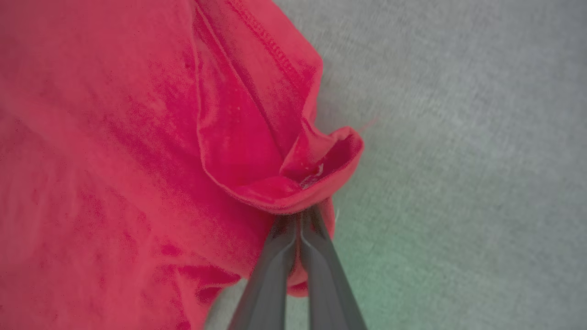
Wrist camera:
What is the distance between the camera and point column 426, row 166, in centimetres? 10.9
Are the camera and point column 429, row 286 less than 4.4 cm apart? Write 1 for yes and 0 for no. 0
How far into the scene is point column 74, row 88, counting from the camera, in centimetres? 11.5
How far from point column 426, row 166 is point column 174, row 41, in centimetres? 14.0
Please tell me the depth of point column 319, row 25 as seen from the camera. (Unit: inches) 4.4
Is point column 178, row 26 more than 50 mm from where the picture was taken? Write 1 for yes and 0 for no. 1
